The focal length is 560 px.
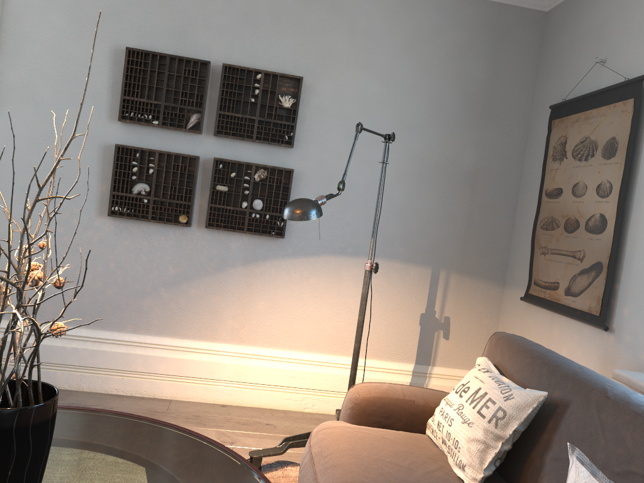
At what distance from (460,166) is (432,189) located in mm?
228

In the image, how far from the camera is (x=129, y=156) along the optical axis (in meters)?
3.15

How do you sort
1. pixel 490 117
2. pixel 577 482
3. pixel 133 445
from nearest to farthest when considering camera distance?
pixel 577 482
pixel 133 445
pixel 490 117

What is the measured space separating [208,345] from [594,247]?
2.17m

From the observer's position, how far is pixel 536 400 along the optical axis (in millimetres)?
1736

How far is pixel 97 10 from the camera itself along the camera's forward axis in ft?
10.4

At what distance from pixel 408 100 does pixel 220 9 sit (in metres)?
1.23

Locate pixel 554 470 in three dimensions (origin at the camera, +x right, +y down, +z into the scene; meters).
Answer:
(0.69, 0.69, 1.66)

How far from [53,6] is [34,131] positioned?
71cm

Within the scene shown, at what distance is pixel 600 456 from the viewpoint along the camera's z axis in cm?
150

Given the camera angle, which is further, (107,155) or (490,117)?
(490,117)

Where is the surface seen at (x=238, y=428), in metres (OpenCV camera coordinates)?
(-0.45, 1.03, 3.01)

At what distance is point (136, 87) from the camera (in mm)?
3148

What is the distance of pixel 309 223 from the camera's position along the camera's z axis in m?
3.38

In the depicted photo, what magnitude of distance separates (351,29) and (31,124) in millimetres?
1926

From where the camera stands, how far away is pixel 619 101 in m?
2.58

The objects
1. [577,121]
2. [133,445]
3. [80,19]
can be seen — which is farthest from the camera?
[80,19]

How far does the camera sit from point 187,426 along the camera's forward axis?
2951 millimetres

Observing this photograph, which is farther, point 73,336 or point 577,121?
point 73,336

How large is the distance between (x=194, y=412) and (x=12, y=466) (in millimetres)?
2124

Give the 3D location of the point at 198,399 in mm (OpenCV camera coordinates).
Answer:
(-735, 962, 3317)

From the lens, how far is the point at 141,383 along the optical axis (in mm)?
3271

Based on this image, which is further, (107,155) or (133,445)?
(107,155)
